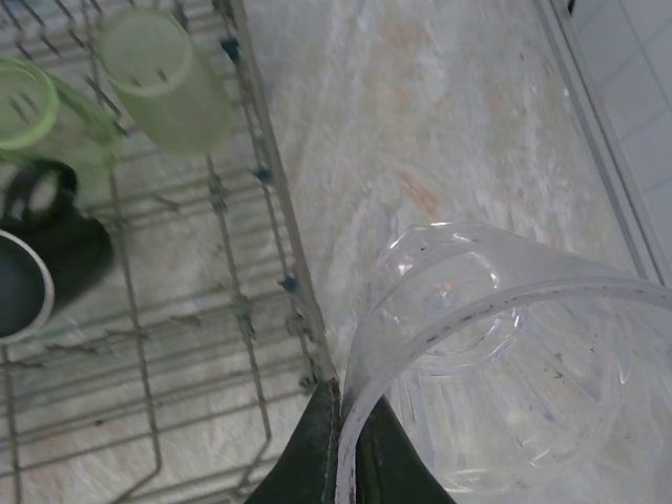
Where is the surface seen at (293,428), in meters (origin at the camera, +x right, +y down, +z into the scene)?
(-0.040, 0.154, 0.356)

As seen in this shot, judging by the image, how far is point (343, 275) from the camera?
1.268 ft

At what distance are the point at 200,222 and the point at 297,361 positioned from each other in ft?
0.53

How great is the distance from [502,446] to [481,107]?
1.233ft

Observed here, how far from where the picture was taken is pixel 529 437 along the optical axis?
0.440 feet

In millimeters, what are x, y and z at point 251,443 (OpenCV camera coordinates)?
(-76, 165, 353)

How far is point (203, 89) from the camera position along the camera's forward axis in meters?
0.30

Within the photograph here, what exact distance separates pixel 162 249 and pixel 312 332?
163mm

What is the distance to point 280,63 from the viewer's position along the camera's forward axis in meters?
0.43

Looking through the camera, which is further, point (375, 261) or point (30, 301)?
point (375, 261)

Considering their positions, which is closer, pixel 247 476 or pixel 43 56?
pixel 247 476

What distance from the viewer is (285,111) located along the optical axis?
423mm

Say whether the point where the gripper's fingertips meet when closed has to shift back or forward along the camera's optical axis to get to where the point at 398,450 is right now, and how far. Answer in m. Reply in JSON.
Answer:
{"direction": "back", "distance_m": 0.033}

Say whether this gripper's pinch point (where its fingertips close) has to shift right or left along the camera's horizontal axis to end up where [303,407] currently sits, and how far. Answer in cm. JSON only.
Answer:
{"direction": "left", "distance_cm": 3.4}

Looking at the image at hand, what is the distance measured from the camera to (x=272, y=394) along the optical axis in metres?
0.36

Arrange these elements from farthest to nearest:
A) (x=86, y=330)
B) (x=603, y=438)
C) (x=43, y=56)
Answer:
1. (x=43, y=56)
2. (x=86, y=330)
3. (x=603, y=438)

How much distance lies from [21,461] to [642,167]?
66.4 cm

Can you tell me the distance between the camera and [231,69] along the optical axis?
16.55 inches

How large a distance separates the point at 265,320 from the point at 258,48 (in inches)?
11.38

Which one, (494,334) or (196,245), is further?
(196,245)

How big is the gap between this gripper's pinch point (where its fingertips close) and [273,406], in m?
0.29

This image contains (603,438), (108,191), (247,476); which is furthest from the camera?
(108,191)

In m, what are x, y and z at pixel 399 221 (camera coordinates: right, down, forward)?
(0.058, -0.031, 0.399)

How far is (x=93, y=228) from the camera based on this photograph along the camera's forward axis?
332 millimetres

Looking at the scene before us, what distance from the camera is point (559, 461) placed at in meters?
0.13

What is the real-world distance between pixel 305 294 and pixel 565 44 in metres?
0.40

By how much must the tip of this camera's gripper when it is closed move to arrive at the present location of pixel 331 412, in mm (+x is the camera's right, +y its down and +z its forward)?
(-4, -5, -19)
